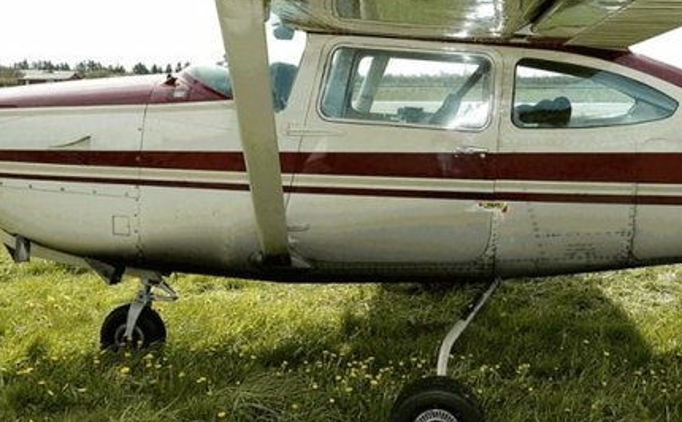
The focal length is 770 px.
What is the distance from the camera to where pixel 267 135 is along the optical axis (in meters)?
3.24

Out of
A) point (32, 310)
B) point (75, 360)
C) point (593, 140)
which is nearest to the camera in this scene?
point (593, 140)

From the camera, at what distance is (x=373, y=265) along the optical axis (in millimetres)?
4012

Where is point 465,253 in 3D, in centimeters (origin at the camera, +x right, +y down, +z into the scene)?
(64, 22, 392)

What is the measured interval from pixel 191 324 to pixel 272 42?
216 centimetres

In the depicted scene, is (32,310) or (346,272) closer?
(346,272)

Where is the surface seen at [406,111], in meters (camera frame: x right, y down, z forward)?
(0.33, -0.50, 3.85)

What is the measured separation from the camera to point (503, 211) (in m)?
3.81

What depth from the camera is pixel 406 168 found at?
3803 mm

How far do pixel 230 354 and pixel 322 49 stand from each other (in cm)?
191

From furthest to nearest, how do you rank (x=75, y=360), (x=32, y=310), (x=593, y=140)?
(x=32, y=310)
(x=75, y=360)
(x=593, y=140)

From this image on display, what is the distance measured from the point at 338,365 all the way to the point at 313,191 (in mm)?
1129

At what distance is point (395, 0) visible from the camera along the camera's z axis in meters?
3.38

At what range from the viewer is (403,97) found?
3.86 metres

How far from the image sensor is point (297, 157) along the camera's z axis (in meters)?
3.85

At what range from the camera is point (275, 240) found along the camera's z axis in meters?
3.62

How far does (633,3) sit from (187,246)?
2473 millimetres

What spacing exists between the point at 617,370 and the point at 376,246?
5.16ft

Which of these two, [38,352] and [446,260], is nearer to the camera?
[446,260]

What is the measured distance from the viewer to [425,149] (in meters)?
3.79

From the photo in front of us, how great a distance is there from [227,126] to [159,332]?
158 cm

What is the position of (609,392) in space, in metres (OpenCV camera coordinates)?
(1.39, 0.94, 3.88)

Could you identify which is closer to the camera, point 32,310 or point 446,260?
point 446,260
